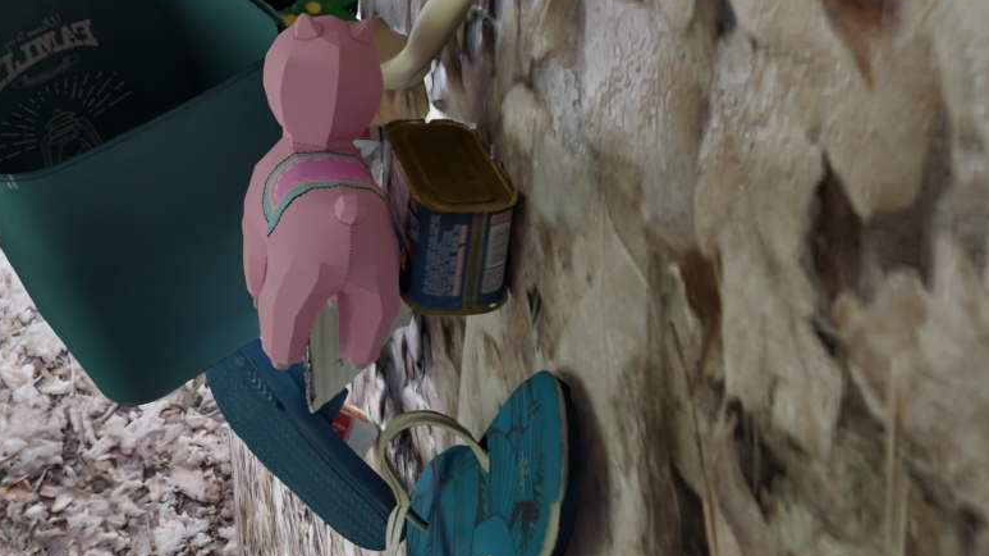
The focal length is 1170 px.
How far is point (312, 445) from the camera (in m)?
0.83
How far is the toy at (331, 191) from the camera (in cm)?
56.5
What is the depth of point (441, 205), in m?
0.55
